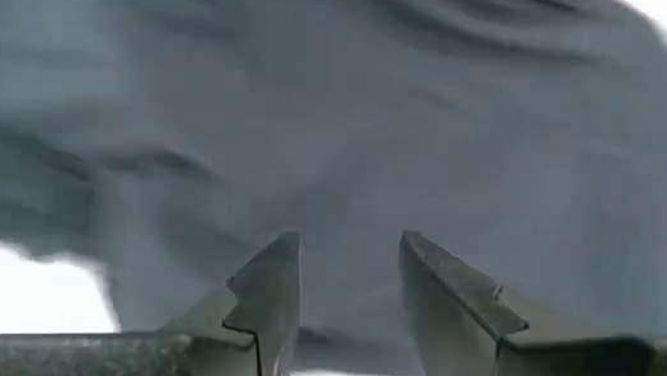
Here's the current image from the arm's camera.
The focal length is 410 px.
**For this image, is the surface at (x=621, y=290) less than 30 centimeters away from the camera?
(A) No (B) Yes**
B

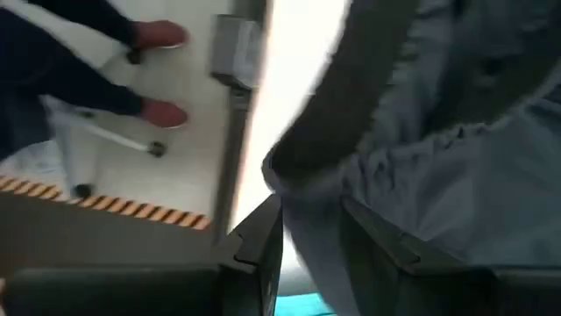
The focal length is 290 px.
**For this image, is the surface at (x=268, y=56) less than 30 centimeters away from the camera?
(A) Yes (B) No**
A

